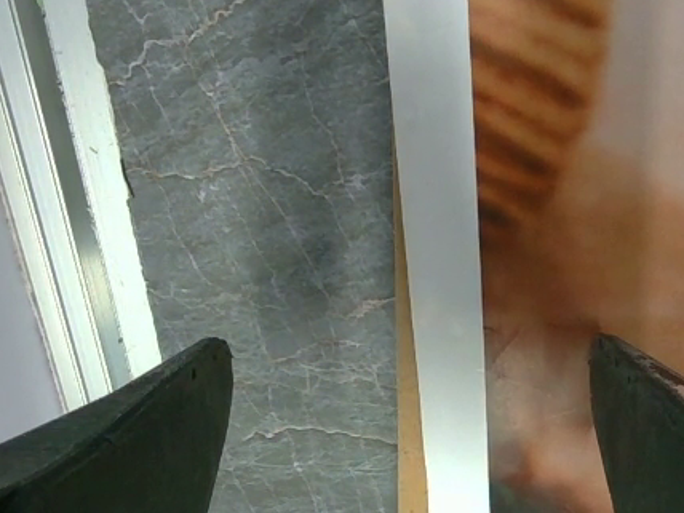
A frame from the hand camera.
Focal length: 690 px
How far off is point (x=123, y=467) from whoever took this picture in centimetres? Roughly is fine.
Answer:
10 centimeters.
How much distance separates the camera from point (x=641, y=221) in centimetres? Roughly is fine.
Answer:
13 centimeters.
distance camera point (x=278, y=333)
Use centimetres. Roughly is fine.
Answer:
17 centimeters.
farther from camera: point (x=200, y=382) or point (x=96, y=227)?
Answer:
Point (x=96, y=227).
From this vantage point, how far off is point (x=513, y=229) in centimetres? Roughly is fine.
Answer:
14 centimeters.
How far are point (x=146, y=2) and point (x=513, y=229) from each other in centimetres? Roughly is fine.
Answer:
9 centimeters.
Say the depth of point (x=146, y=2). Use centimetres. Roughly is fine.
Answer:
15 centimeters.
